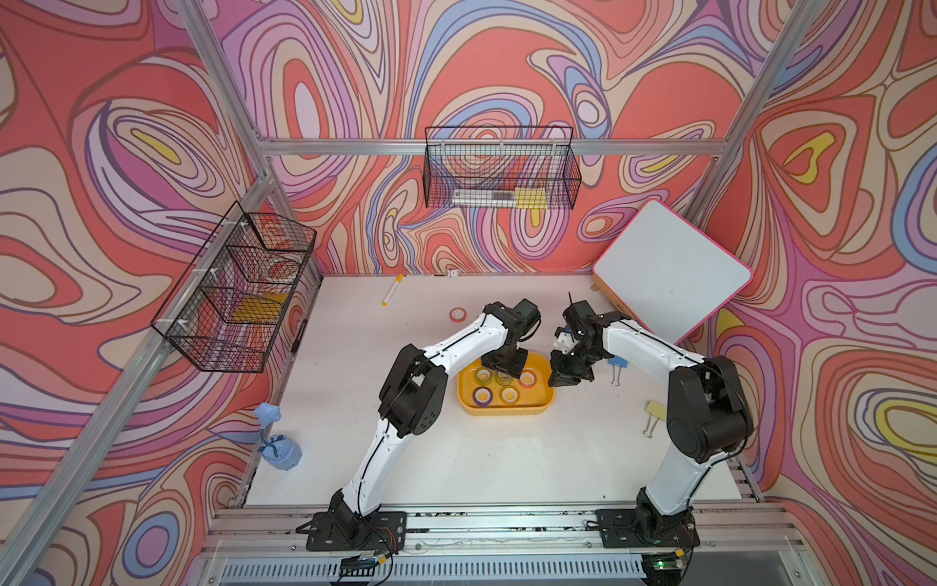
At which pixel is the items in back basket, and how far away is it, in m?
(470, 198), 0.833 m
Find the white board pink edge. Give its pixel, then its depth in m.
(674, 281), 0.965 m
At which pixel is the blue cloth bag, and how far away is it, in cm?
(281, 452), 77.7 cm
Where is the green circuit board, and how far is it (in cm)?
(353, 565), 72.2 cm
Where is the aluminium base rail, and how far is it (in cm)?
(442, 544), 73.6 cm
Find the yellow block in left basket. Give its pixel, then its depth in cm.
(265, 307), 72.6 cm
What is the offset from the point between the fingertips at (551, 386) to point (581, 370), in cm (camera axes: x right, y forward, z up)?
4.5, -10.3, 5.7
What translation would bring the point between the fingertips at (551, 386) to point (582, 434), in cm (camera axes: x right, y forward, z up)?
7.4, -1.6, -11.5
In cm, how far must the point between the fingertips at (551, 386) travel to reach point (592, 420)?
13.9
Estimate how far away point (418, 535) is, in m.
0.754
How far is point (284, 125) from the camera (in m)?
0.881
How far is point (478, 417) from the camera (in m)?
0.908
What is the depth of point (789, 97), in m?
0.752
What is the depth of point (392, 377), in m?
0.592
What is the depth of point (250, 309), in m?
0.732
